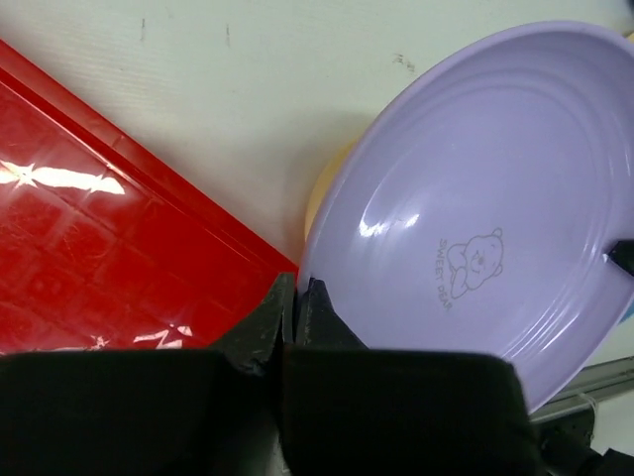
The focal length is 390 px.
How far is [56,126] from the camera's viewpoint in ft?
0.916

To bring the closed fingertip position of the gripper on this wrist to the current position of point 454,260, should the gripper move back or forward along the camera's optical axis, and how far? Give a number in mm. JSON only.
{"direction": "forward", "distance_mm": 34}

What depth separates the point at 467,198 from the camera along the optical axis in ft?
0.560

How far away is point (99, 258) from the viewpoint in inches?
11.95

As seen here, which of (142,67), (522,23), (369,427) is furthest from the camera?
(522,23)

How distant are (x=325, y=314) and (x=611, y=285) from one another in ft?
0.646

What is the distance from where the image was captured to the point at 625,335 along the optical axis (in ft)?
2.060

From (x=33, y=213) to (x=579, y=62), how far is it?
1.115 feet

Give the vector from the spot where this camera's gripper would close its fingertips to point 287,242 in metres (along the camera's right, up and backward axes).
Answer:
(-0.022, 0.016, -0.219)

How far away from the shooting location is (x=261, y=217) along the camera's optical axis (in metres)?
0.354

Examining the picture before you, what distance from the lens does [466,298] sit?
0.639 ft

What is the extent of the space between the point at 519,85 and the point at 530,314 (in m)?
0.128

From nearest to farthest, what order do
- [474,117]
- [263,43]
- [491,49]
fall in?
[491,49], [474,117], [263,43]

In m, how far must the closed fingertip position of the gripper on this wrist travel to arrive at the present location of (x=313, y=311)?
0.047

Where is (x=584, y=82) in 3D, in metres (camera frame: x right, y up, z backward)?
(0.107, 0.064, -0.154)

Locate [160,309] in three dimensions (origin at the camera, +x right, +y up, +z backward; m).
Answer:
(-0.132, -0.058, -0.328)

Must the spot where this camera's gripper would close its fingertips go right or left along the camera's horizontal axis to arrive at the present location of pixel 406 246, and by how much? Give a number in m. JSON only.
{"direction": "right", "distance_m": 0.045}

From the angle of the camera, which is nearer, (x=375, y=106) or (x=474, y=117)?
(x=474, y=117)

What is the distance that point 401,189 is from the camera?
0.510 ft

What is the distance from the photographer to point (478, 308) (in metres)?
0.200

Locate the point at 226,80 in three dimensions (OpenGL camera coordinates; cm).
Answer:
(-7.6, 13.4, -32.3)

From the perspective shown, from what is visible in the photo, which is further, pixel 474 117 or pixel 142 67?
pixel 142 67

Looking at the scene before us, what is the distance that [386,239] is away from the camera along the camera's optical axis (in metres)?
0.163

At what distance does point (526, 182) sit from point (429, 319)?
0.256 ft

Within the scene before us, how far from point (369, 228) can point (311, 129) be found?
22.7cm

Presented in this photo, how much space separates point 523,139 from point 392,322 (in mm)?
97
